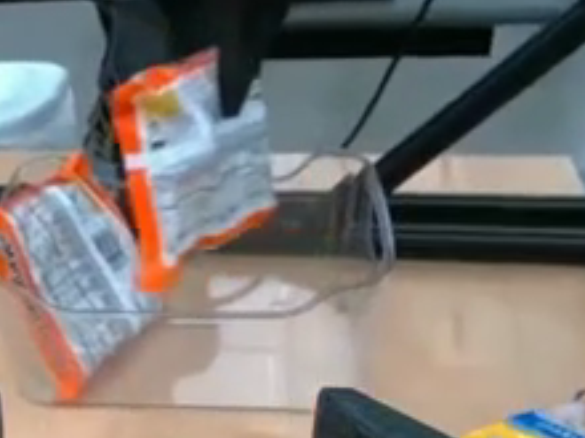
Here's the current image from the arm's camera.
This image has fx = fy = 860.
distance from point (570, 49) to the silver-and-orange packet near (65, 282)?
My estimate is 378 mm.

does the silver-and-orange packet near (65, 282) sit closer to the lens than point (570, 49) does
Yes

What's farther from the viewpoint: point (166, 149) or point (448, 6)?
Point (448, 6), I'd say.

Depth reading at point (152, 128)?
Roughly 452 mm from the viewpoint.

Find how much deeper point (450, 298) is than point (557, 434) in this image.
About 166 mm further away.

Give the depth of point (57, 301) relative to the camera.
Maybe 542 mm.

